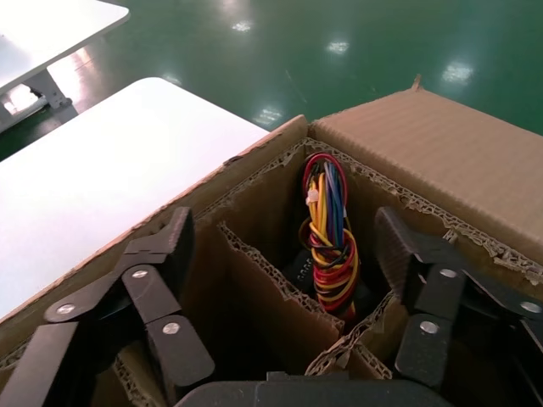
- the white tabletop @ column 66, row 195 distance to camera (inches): 24
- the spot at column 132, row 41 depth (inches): 89
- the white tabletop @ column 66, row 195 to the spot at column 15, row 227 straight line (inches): 4
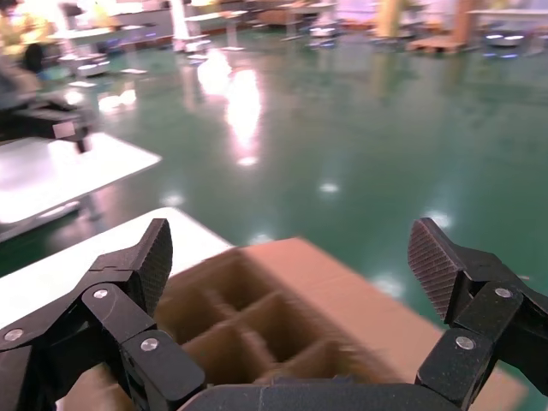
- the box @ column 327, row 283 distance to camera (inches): 21
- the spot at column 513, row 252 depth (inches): 79
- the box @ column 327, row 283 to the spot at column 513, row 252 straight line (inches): 75
